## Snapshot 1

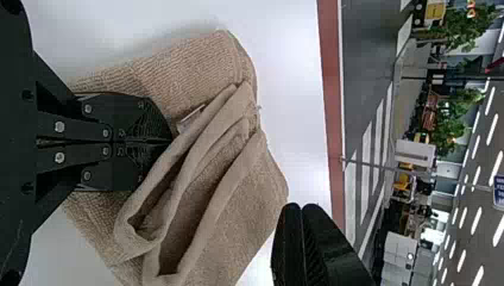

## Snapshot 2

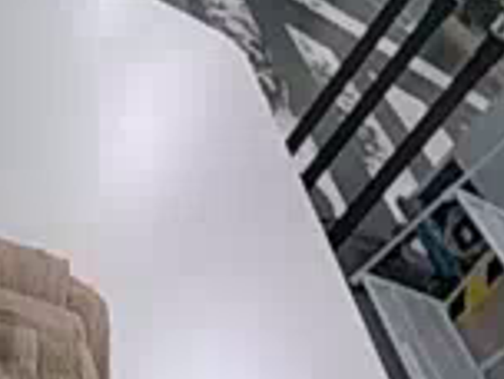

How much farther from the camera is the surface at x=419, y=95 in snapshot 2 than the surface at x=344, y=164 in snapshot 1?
2.21 metres
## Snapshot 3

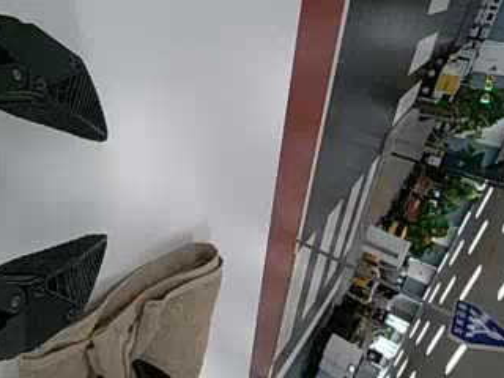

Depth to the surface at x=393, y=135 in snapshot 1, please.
6.24 metres
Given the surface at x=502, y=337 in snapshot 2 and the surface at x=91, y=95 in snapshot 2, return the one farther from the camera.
the surface at x=502, y=337 in snapshot 2
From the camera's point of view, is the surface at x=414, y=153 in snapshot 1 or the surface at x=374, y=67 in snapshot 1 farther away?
the surface at x=414, y=153 in snapshot 1
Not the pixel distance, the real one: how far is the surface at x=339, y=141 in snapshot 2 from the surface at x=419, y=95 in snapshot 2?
3.32 metres
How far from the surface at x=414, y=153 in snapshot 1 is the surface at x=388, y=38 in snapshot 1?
3.86 metres
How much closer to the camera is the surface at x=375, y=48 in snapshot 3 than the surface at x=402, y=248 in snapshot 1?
3.61 metres
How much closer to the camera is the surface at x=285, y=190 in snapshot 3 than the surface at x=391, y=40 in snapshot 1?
1.54 metres
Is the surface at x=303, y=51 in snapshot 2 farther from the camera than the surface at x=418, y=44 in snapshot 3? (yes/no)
no
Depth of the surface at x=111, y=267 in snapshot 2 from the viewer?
0.40 metres
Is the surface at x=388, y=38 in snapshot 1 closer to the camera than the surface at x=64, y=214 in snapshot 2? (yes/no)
no
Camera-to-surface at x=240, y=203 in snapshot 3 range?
0.48 metres
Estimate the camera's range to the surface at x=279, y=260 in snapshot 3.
3.57 metres
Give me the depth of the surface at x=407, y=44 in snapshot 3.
5.18 metres
